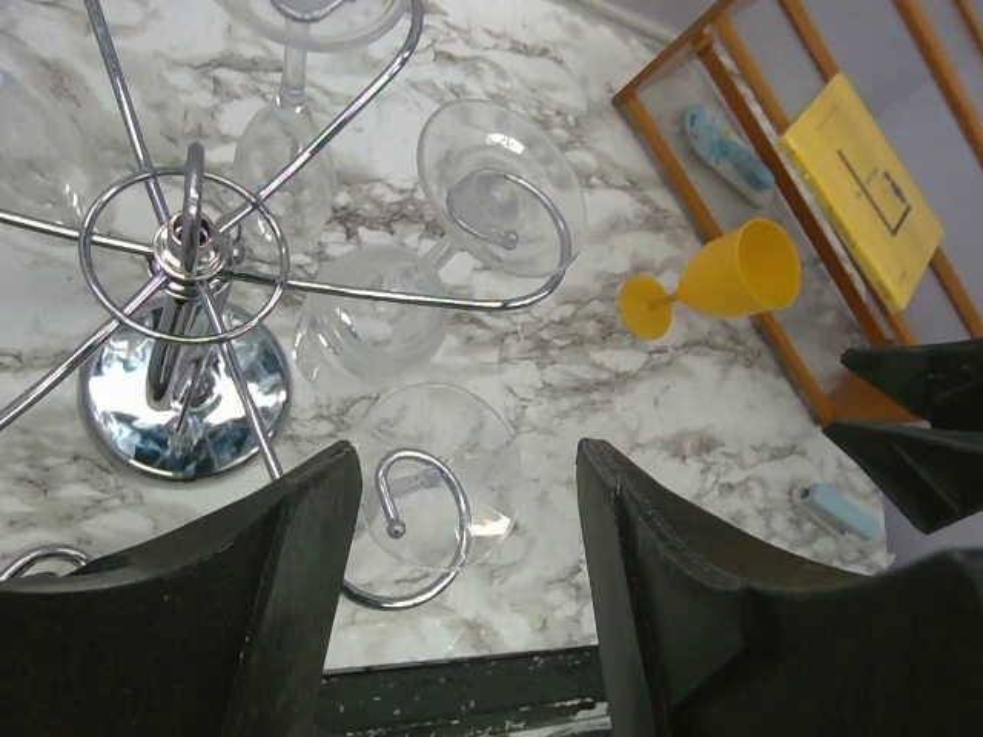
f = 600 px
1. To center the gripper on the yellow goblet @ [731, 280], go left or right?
Right.
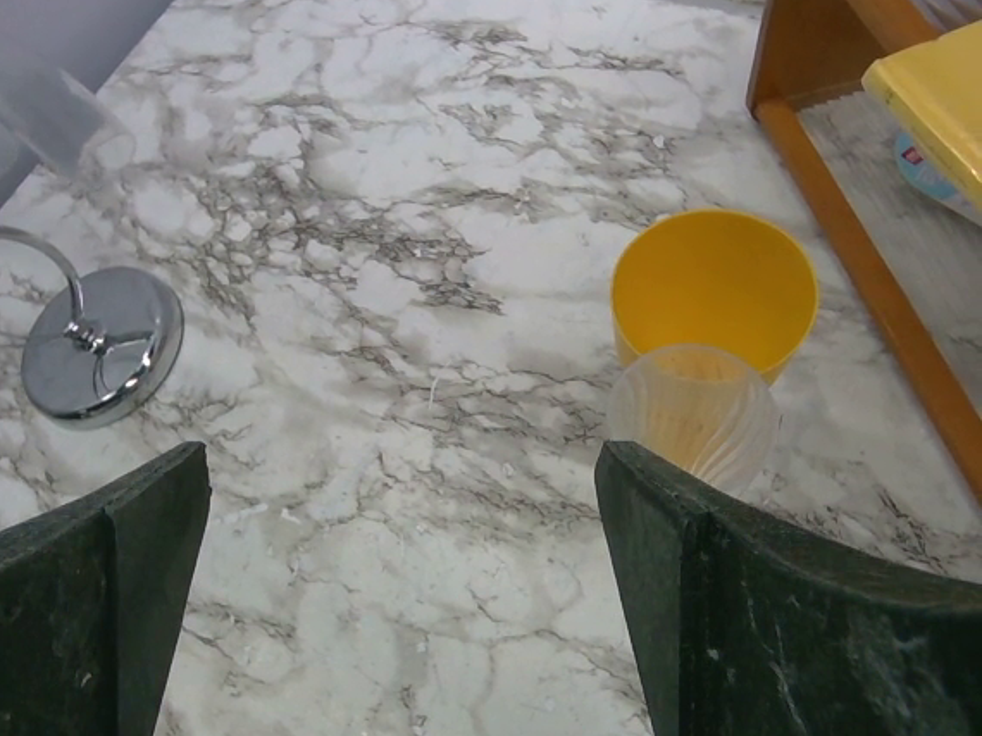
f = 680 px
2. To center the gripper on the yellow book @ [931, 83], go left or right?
Right.
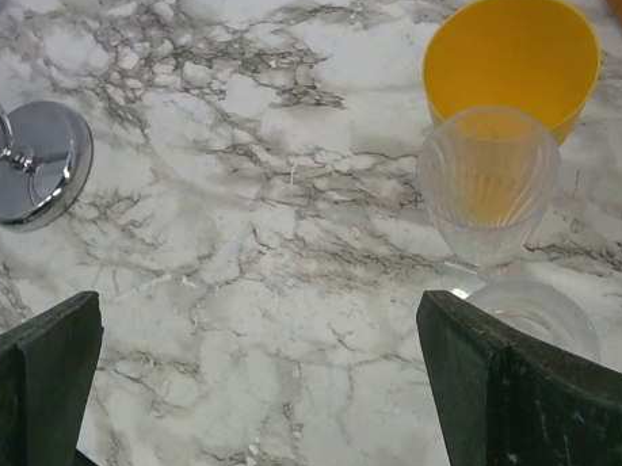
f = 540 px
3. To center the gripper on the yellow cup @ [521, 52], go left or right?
Right.
